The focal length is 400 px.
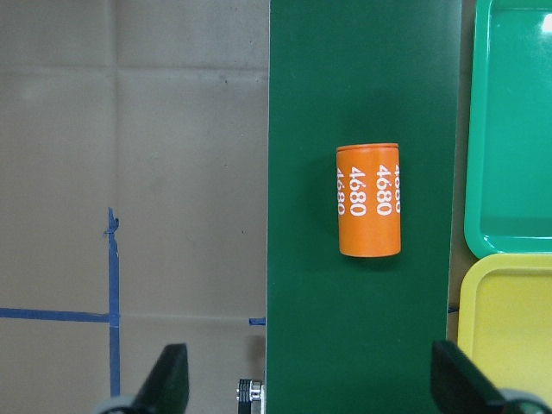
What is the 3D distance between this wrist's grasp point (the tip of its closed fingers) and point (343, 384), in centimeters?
20.0

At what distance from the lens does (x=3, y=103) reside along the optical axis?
394 millimetres

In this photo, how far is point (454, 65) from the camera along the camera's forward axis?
31.0 centimetres

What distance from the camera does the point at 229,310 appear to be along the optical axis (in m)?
0.40

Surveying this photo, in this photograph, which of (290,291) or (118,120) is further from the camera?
(118,120)

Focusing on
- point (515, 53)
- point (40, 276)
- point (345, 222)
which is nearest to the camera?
point (345, 222)

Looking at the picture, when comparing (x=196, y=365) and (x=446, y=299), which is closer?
(x=446, y=299)

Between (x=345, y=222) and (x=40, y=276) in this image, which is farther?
(x=40, y=276)

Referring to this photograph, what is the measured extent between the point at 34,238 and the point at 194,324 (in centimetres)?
18.4

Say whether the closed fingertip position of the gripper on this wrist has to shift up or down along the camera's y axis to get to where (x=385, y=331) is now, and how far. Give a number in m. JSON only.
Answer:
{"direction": "down", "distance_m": 0.045}

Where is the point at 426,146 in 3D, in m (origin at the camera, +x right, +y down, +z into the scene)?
(0.115, -0.046, 0.316)

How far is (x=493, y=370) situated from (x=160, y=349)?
0.34 m

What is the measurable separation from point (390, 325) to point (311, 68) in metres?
0.22

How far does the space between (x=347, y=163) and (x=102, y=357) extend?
1.055 ft

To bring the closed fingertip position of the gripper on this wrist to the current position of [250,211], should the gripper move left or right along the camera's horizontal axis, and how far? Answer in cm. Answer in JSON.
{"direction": "left", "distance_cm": 4.1}

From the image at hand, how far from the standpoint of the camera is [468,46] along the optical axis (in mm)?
373

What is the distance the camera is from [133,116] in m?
0.39

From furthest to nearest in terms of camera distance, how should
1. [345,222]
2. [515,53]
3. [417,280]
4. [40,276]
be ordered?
1. [40,276]
2. [515,53]
3. [417,280]
4. [345,222]

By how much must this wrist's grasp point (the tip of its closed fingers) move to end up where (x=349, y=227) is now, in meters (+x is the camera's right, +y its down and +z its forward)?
(0.041, -0.043, 0.143)

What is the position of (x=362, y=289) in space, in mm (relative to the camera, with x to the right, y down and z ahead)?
(67, 70, 327)

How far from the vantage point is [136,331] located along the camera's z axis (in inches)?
16.06

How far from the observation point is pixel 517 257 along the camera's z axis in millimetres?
359

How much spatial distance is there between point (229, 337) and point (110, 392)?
0.457 feet

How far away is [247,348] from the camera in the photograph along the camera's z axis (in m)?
0.41

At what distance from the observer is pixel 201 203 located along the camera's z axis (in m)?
0.40

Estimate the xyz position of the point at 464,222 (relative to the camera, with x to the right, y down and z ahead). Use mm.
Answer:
(169, 16, 367)

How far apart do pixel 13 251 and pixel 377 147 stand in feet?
1.22
